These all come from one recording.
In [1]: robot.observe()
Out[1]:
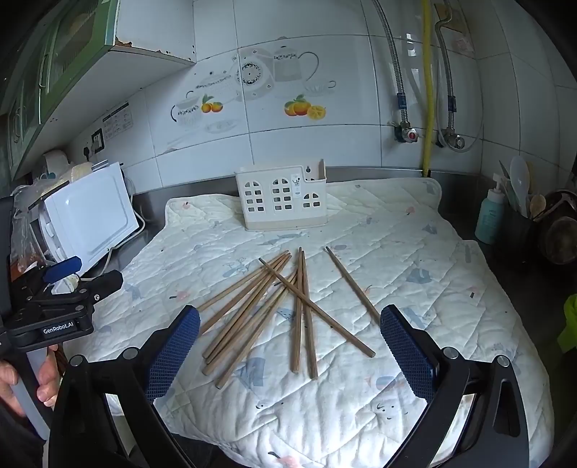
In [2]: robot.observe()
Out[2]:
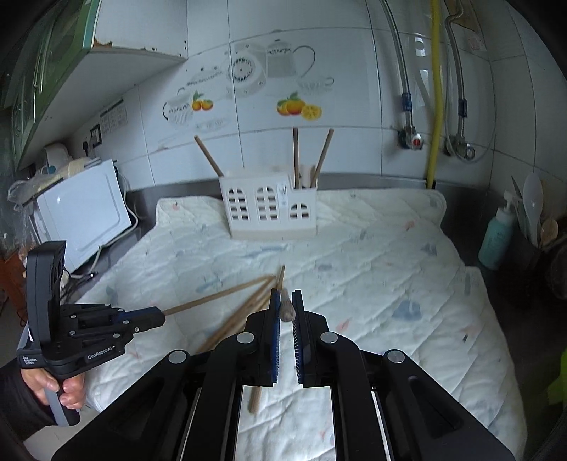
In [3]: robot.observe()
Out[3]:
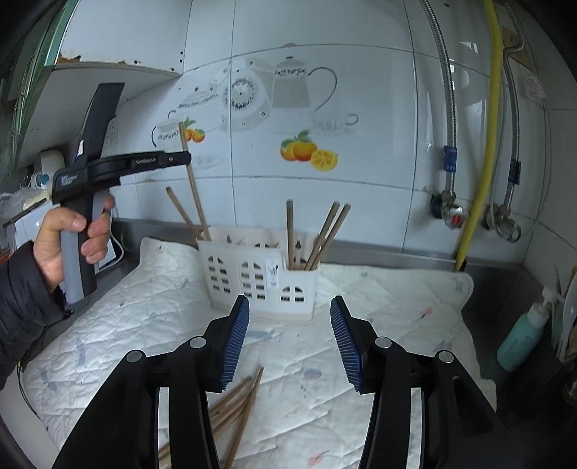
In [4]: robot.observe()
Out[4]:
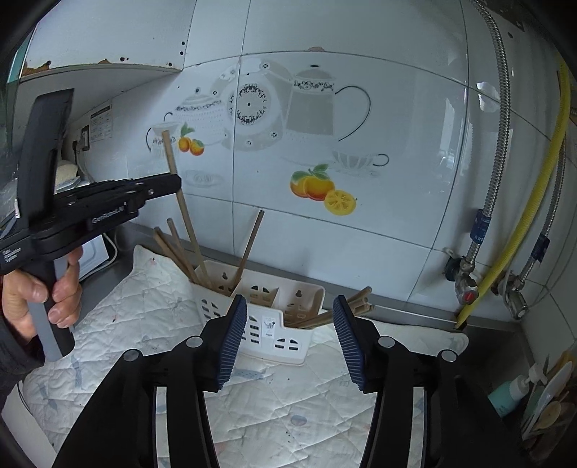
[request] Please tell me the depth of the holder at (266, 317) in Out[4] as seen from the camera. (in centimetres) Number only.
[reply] 28.5
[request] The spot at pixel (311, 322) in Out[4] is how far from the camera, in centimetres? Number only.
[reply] 27.7
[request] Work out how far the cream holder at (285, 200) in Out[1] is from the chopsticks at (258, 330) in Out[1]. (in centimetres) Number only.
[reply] 29.2
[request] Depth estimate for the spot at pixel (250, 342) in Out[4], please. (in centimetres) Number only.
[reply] 33.0
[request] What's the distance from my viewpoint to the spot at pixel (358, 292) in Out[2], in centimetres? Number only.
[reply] 30.5
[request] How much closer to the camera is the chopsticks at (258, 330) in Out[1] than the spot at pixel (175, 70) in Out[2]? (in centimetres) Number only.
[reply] 13.8
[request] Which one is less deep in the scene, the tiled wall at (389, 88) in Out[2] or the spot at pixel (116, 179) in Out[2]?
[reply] tiled wall at (389, 88) in Out[2]
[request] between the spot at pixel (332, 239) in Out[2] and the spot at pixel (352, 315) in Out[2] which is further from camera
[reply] spot at pixel (332, 239) in Out[2]
